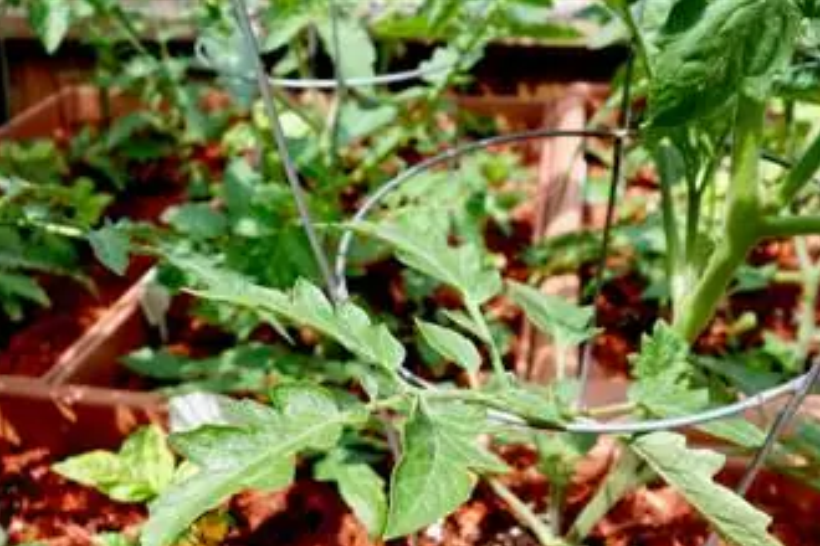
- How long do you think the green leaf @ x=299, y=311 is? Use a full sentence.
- At full length, the green leaf @ x=299, y=311 measures close to 11.8cm.
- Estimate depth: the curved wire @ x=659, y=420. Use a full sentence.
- The distance between the lens and the curved wire @ x=659, y=420 is 72.7cm.
